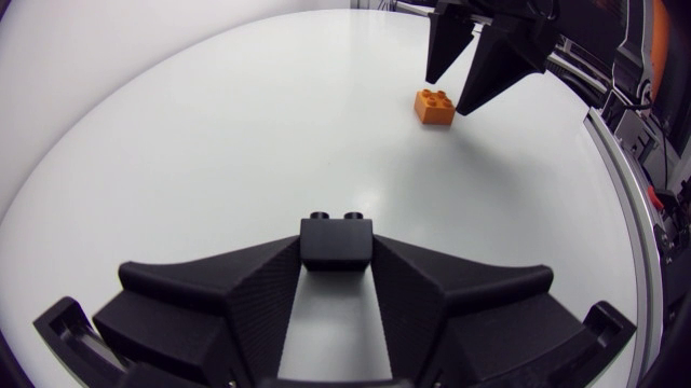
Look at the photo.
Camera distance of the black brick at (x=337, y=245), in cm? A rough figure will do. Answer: About 10 centimeters
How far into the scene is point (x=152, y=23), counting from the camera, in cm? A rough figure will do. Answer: About 36 centimeters
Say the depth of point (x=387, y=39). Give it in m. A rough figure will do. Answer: About 0.43 meters
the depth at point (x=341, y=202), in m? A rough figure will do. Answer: About 0.16 meters
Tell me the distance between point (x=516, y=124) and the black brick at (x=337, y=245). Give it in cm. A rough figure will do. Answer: About 27 centimeters
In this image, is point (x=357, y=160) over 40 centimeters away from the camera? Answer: No
